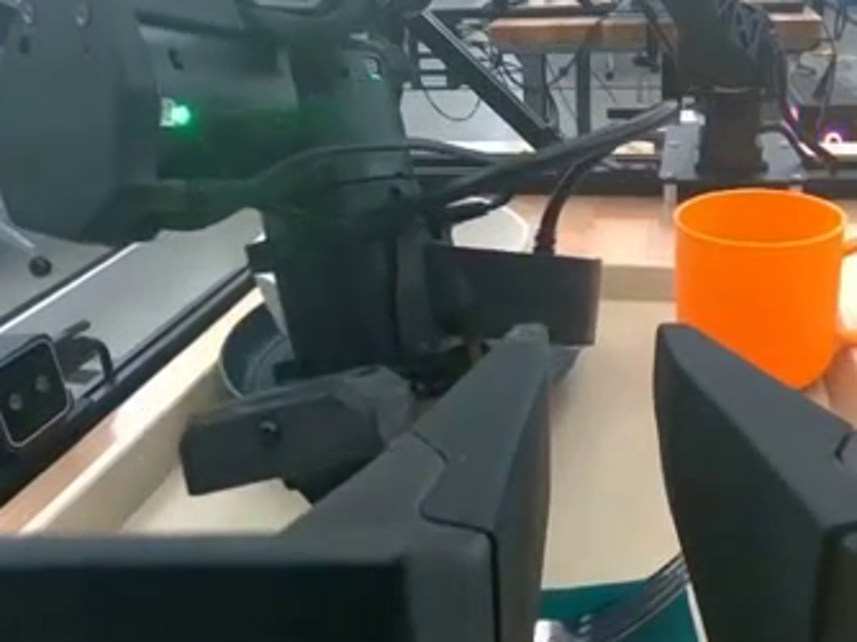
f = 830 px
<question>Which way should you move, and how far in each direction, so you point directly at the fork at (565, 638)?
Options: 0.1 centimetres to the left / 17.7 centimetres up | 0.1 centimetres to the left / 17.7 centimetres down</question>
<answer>0.1 centimetres to the left / 17.7 centimetres down</answer>
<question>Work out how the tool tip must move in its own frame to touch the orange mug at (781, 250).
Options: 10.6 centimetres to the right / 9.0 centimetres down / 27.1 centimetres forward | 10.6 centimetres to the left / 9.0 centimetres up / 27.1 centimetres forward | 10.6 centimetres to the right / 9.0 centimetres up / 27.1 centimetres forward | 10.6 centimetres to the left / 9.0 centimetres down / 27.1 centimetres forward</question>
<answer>10.6 centimetres to the right / 9.0 centimetres down / 27.1 centimetres forward</answer>
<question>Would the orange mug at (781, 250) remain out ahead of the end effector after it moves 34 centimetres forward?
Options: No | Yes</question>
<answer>No</answer>
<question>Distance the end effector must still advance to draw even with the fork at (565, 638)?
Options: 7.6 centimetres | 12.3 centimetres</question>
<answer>12.3 centimetres</answer>
